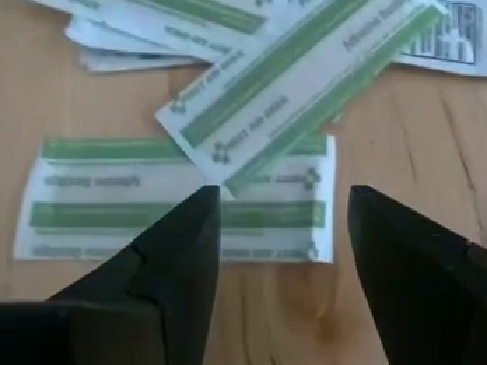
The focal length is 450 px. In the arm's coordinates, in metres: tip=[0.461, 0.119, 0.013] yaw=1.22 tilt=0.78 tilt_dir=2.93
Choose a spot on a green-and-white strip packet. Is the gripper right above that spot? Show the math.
Green-and-white strip packet: pixel (274, 90)
Where the gripper would land: (293, 214)
Offset right in the image: about -0.004 m
Offset up in the image: about 0.037 m
Image right, in the arm's axes = (cos(yaw), sin(yaw)) = (cos(1.22), sin(1.22)) = (0.344, 0.939)
Image up, in the arm's axes = (-sin(yaw), cos(yaw)) = (-0.939, 0.344)
Move = offset right * image right + offset up * image up = -0.004 * (0.344, 0.939) + 0.037 * (-0.939, 0.344) = (-0.036, 0.009) m
New position = tip + move = (0.461, 0.119) + (-0.036, 0.009) = (0.425, 0.128) m
Distance to move = sqrt((-0.036)^2 + 0.009^2) = 0.037 m
Lined up (within 0.02 m)? 0.037 >= 0.02, so no
